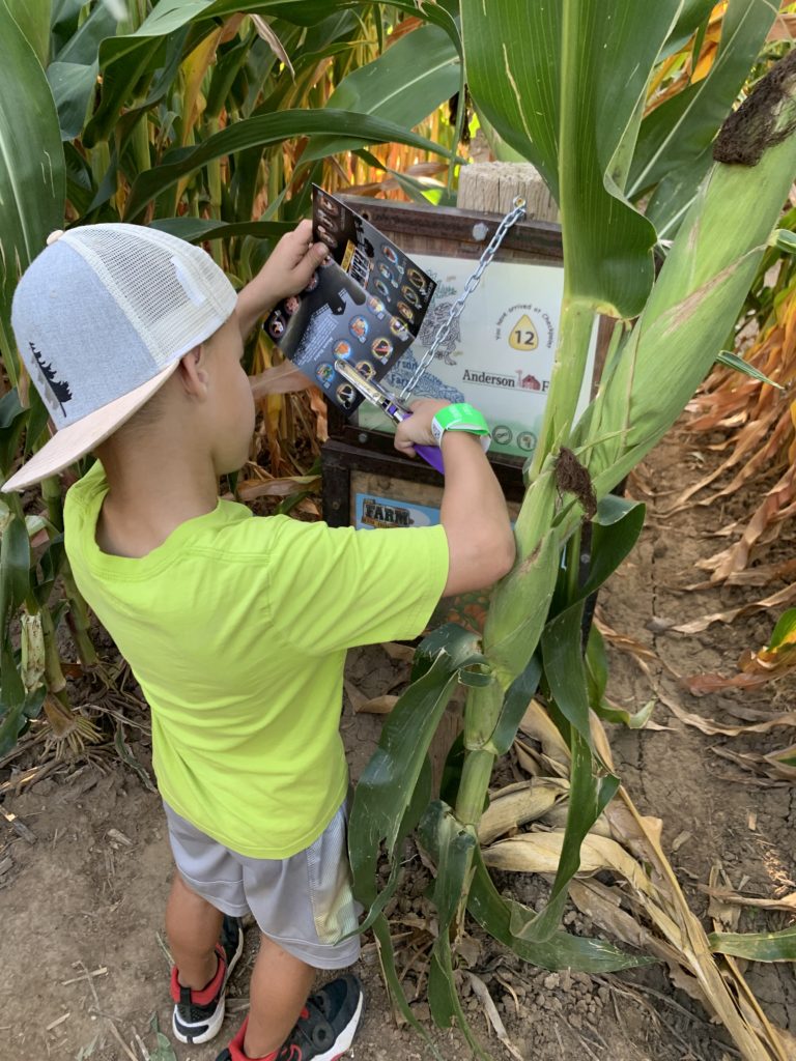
the neon yellow t-shirt - width: 0.35 meters
width (the wooden sign frame): 0.38 meters
the neon yellow t-shirt z distance from camera: 1.09 meters
Distance (the metal chain at 466,294, the wooden sign frame at 449,245): 0.08 meters
